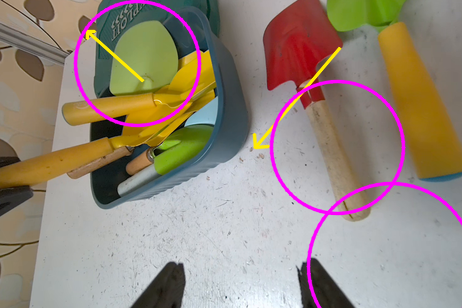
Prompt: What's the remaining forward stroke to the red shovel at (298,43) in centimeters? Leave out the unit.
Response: 14

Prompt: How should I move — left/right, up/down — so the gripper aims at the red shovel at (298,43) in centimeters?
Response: right: 5, then up: 9

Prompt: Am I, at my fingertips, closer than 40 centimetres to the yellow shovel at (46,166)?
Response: Yep.

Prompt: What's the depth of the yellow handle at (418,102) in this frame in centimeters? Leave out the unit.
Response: 13

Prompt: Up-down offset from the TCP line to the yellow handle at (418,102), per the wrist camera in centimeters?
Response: up: 6

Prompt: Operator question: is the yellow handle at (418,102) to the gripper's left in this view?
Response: Nope.

